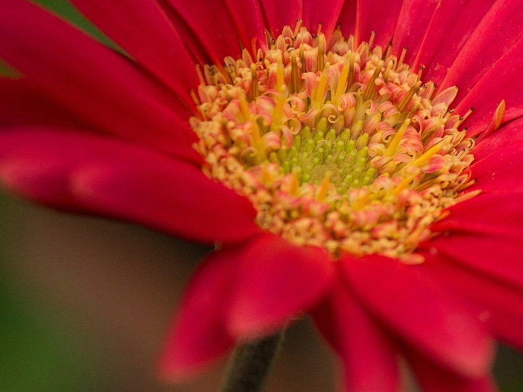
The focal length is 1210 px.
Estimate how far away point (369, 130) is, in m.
0.115
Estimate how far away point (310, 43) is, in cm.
11.7
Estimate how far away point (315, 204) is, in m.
0.100
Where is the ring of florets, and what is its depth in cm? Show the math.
Pixel: (334, 144)
Edges: (199, 89), (470, 196)
Size in the image = √((470 − 199)² + (196 − 89)²) = 291 px
Real size ≈ 2.6 cm
Distance = focal length × real size / size in the image = 1210 × 2.6 / 291 = 10.8 cm
